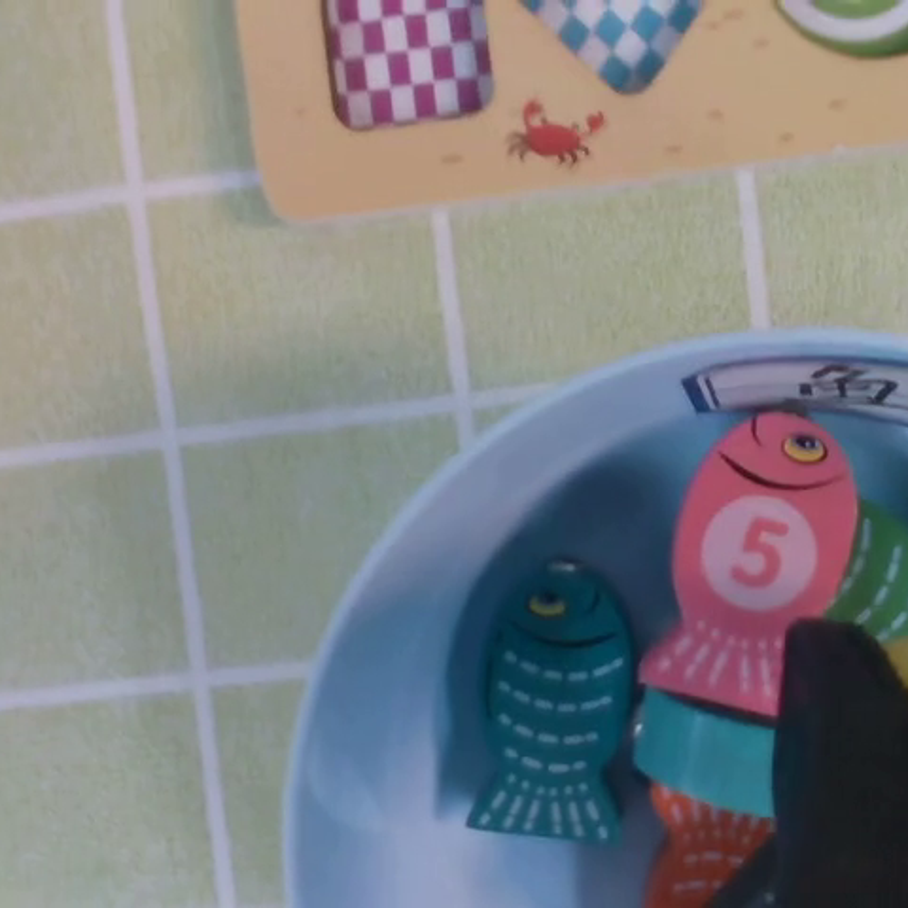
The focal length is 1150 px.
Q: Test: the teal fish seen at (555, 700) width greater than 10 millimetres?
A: Yes
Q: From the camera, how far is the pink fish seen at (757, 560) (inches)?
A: Its depth is about 6.0 inches.
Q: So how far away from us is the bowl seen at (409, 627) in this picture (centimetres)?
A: The depth is 15.5 centimetres.
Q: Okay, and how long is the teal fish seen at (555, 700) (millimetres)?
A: 40 millimetres or so.
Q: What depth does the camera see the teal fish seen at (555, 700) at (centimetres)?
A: I'd say 16.5 centimetres.
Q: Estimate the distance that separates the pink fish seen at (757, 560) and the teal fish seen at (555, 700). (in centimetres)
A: My estimate is 3.7 centimetres.
